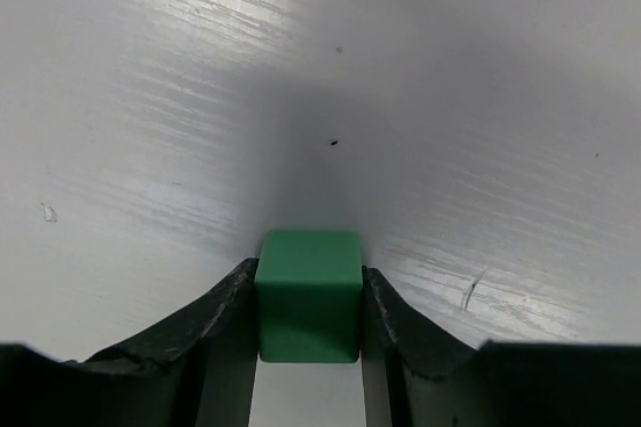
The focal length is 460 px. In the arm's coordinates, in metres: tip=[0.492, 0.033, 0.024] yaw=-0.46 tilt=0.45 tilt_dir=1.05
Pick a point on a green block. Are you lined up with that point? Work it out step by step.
Green block: at (310, 270)
Spot straight below the gripper: (310, 273)
Gap right in the image: about 0.001 m
Gap up in the image: about 0.012 m
Image right, in the arm's axes = (cos(yaw), sin(yaw)) = (cos(-0.46), sin(-0.46)) = (0.896, -0.444)
Image up, in the arm's axes = (-sin(yaw), cos(yaw)) = (0.444, 0.896)
Move = gap right * image right + gap up * image up = 0.001 * (0.896, -0.444) + 0.012 * (0.444, 0.896) = (0.006, 0.010) m
New position = tip + move = (0.492, 0.033) + (0.006, 0.010) = (0.498, 0.043) m
Distance to move = sqrt(0.006^2 + 0.010^2) = 0.012 m
Lined up (within 0.02 m)? 0.012 < 0.02, so yes
